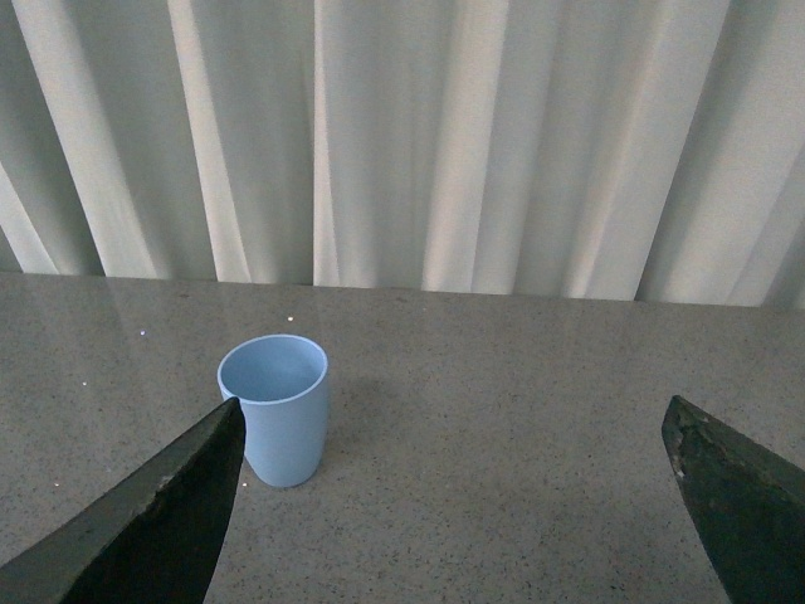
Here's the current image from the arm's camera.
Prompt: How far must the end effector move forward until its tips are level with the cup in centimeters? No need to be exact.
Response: 26 centimetres

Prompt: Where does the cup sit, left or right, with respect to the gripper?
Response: Left

